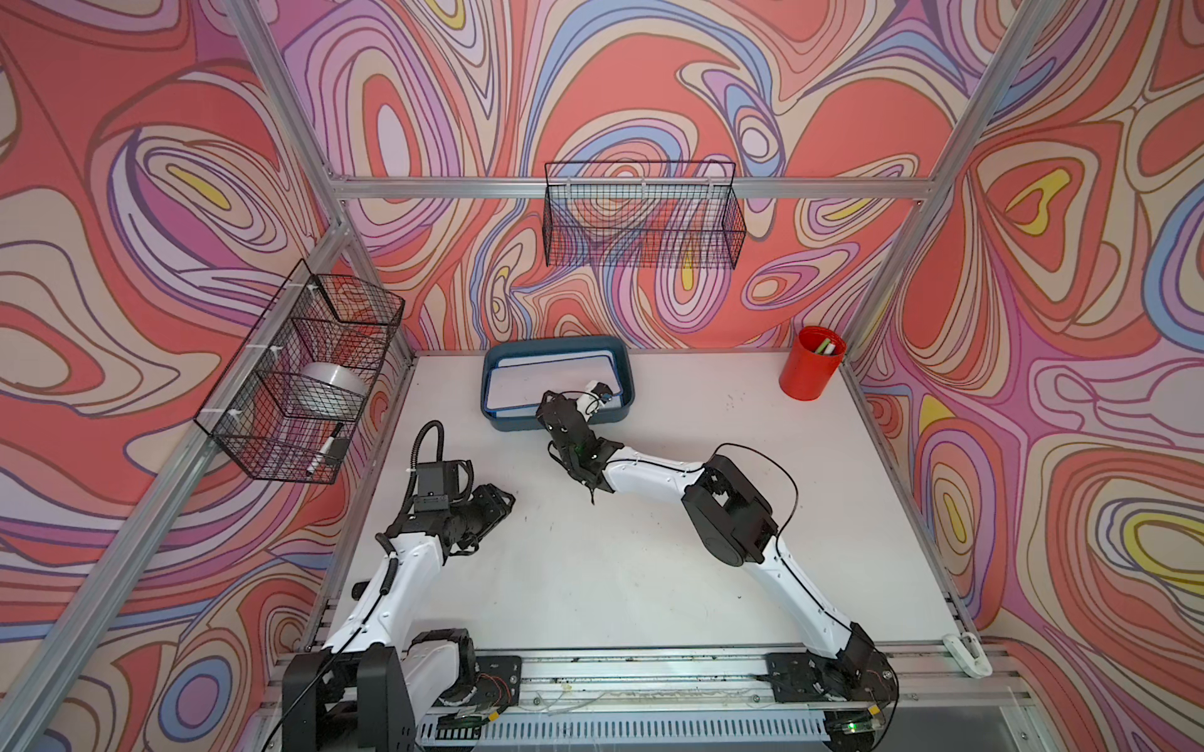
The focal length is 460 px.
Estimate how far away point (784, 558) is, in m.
0.632
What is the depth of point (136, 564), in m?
0.520
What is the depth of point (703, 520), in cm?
59.1
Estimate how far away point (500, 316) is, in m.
1.181
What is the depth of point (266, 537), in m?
0.761
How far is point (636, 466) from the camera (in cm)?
71.1
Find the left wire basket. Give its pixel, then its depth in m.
(293, 393), 0.716 m
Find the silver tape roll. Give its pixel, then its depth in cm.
(343, 388), 71.0 cm
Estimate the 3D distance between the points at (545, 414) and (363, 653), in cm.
43.3
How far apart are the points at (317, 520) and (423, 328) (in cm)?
52.7
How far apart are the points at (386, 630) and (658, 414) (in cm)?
76.6
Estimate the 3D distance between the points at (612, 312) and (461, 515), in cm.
65.5
